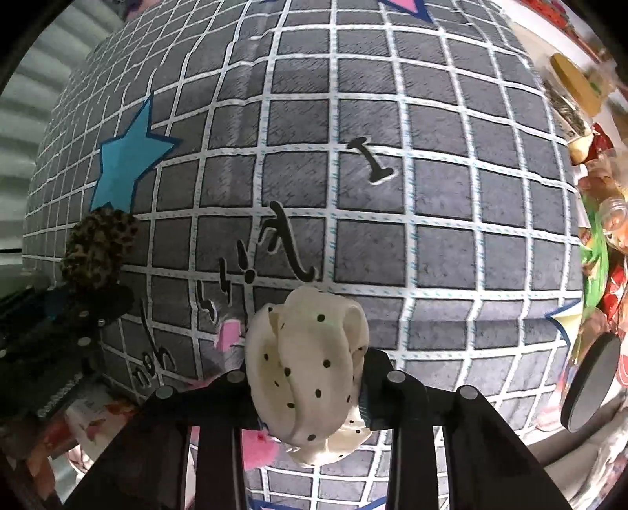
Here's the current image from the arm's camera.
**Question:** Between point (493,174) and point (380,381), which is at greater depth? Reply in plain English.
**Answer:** Point (493,174) lies farther out.

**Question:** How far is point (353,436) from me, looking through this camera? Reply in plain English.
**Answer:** Approximately 8.8 cm.

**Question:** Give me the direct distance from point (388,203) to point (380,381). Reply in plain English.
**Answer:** Roughly 8.8 cm.

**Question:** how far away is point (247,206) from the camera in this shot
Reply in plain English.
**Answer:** I'd say 13.0 cm.

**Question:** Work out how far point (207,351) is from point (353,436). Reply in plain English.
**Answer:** It comes to 10.2 cm.

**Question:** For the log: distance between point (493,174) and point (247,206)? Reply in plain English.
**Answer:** It's about 15.0 cm.

